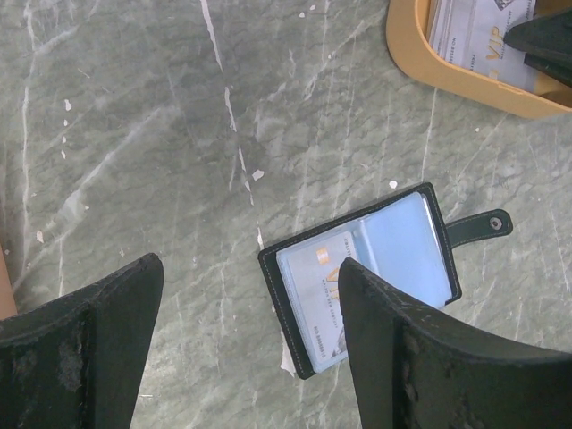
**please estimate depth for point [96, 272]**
0.239 m

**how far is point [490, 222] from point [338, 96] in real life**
0.171 m

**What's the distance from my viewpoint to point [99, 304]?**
0.090 m

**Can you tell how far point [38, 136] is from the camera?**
0.225 m

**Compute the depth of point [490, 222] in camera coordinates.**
0.339 m

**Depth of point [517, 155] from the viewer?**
0.358 m

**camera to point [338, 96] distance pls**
0.294 m

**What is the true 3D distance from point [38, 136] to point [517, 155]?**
0.382 m

